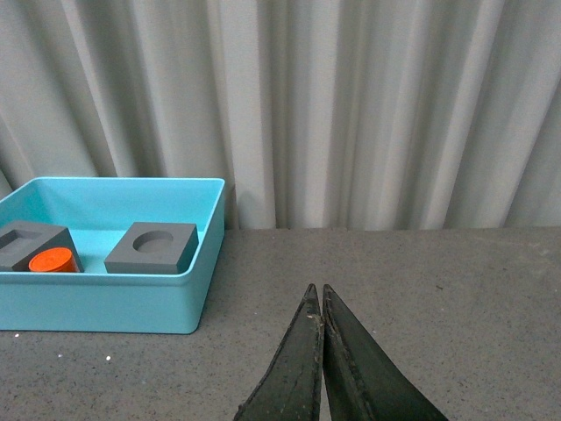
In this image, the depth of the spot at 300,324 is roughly 0.080 m.
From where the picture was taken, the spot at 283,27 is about 0.495 m away.
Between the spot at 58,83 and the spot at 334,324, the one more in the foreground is the spot at 334,324.
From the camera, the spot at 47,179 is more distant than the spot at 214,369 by 0.191 m.
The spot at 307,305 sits 0.087 m from the camera.
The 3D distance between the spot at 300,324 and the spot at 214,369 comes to 0.345 m.
